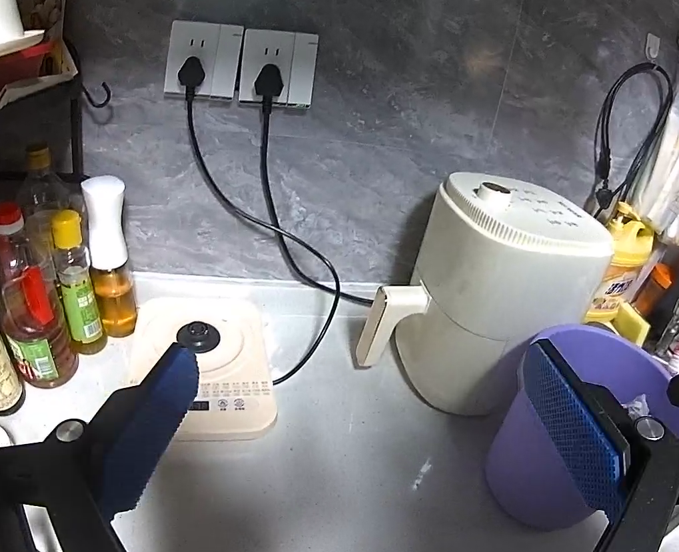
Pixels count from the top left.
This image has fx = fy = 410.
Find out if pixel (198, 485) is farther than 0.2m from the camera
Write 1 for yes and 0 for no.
1
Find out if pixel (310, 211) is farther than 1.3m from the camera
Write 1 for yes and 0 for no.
0
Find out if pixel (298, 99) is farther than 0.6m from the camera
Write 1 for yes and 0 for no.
0
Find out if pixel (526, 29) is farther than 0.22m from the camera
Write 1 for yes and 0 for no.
1
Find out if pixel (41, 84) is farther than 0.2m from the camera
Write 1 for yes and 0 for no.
1
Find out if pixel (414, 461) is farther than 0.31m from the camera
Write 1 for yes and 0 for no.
1
